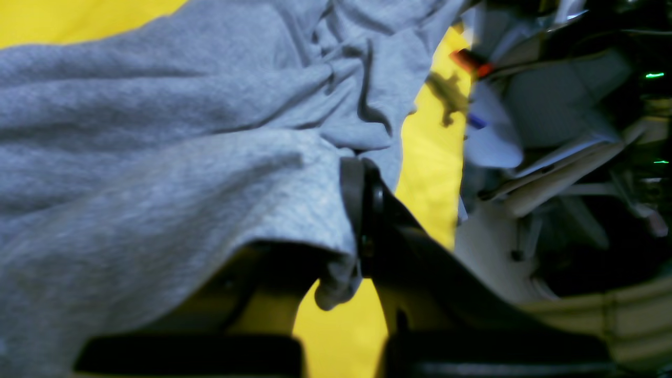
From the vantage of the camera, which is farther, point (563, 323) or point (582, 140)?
point (582, 140)

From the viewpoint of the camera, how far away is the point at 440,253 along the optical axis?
73mm

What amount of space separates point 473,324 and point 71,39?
289 millimetres

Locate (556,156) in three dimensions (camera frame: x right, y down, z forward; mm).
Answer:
(862, -142, 1135)

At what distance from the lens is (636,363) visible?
219 mm

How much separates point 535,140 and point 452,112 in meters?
1.050

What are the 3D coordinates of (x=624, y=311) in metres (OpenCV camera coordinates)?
(0.235, 0.099, 0.232)

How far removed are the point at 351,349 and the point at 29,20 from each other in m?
0.321

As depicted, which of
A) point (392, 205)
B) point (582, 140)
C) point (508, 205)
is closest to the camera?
point (392, 205)

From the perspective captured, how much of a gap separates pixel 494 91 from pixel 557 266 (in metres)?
1.146

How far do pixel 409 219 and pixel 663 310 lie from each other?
28.3 cm

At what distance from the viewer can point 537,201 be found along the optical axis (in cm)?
135.8

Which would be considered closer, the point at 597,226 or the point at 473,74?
the point at 473,74

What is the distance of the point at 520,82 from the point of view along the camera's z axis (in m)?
1.324

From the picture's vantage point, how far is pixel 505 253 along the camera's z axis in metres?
1.651

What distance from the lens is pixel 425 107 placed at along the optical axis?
416mm

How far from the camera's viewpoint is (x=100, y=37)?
0.205 meters

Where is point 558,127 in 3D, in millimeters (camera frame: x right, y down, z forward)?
(907, -269, 1185)

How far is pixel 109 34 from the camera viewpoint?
8.24 inches

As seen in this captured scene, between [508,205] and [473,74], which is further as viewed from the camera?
[508,205]

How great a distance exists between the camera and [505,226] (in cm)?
174.7

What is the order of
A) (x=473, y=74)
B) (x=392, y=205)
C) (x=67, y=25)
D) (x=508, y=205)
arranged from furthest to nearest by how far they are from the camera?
1. (x=508, y=205)
2. (x=473, y=74)
3. (x=67, y=25)
4. (x=392, y=205)

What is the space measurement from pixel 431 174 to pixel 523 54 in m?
1.327
